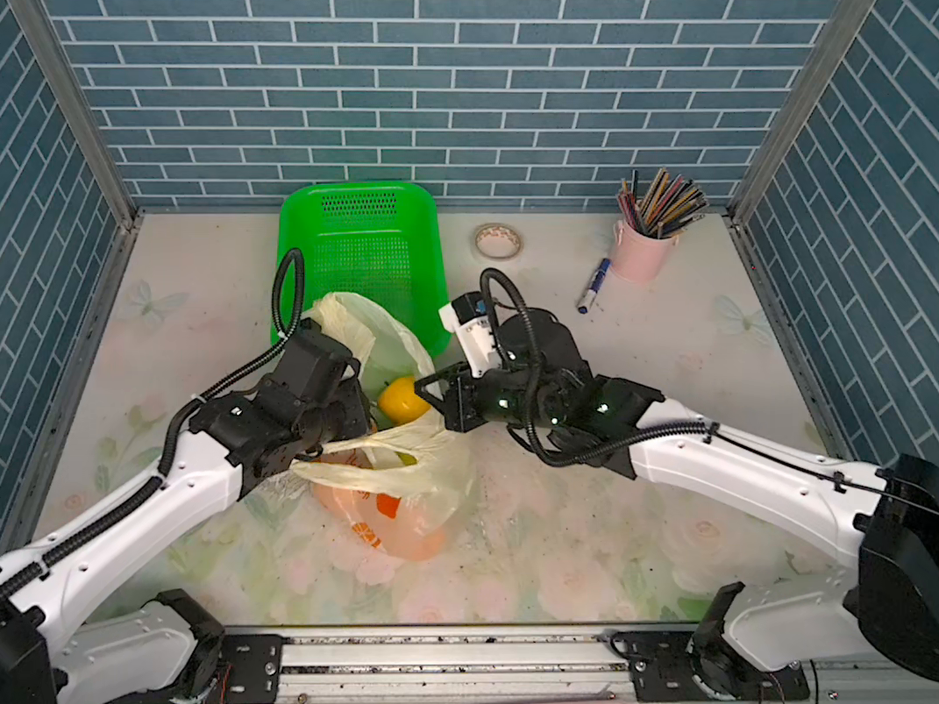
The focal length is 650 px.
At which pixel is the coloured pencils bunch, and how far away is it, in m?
(668, 203), 1.063 m
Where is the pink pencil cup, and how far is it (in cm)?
(638, 259), 109.9 cm
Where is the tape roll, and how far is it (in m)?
(499, 243), 1.185 m
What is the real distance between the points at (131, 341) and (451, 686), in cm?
69.3
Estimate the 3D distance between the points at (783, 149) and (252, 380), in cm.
101.7
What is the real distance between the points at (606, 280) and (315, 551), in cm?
65.3
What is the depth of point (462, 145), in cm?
114.7
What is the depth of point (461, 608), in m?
0.801
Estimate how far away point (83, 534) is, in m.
0.450
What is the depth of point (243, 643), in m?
0.765
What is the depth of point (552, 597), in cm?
81.2
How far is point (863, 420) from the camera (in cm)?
95.4
